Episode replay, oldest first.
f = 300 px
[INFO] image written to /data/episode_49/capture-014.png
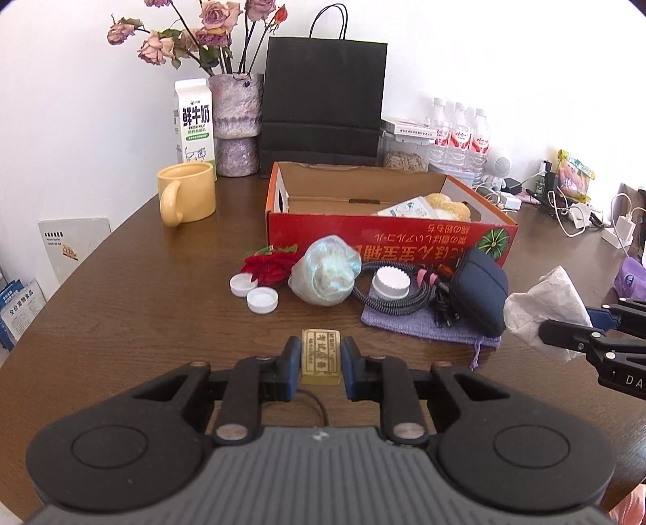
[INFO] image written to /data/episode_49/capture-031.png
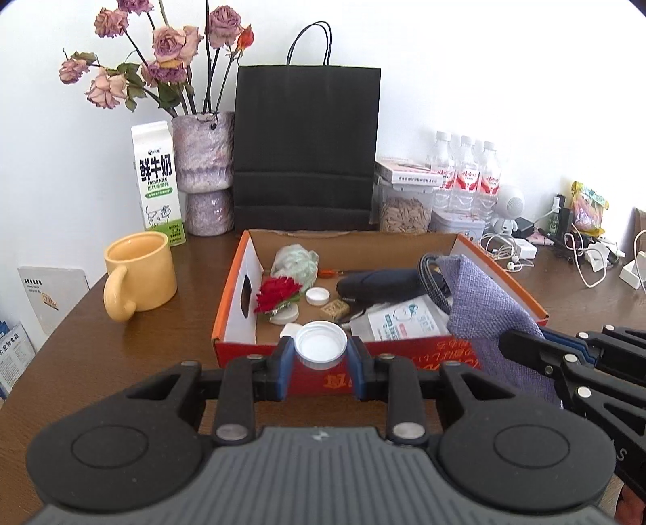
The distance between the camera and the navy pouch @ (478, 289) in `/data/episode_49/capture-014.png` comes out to twenty-five centimetres.
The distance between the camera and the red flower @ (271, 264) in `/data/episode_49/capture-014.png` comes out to twenty-nine centimetres.
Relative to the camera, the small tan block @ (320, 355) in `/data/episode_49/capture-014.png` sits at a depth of fourteen centimetres.
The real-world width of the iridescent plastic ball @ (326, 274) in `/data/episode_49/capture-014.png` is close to five centimetres.
